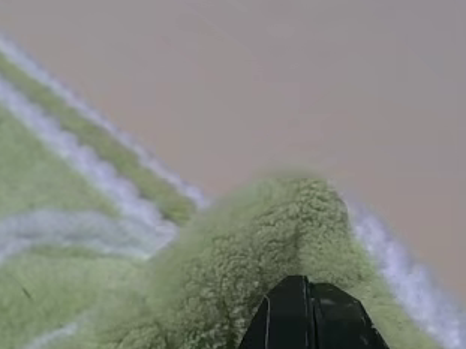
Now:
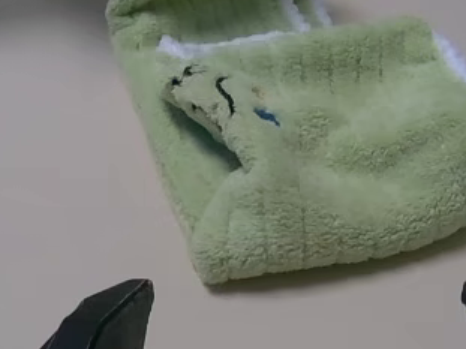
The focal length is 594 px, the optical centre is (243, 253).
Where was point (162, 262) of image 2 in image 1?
out of view
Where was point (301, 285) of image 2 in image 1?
out of view
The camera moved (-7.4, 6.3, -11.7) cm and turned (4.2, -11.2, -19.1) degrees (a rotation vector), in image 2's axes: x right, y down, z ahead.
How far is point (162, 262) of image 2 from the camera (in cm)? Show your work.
In image 1: out of view, so can't triangulate
Estimated depth ≈ 22.3 cm
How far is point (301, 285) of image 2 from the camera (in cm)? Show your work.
In image 1: out of view, so can't triangulate
Estimated depth ≈ 21.7 cm
